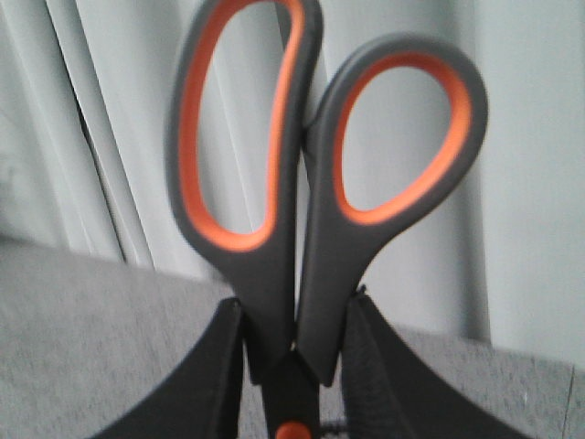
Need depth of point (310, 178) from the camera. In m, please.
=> Around 0.119 m
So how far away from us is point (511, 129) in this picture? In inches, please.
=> Around 12.4 in
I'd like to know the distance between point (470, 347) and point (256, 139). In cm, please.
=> Around 26.1 cm
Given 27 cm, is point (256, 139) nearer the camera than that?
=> No
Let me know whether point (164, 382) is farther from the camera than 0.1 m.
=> No
